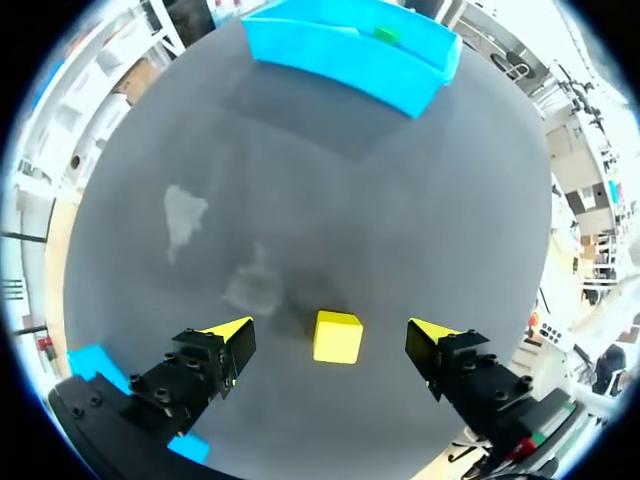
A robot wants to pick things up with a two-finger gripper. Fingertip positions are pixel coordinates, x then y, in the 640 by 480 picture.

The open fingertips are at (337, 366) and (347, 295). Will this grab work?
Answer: Yes

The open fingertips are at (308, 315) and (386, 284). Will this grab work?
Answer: No

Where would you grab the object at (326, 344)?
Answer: [[301, 327], [366, 335]]

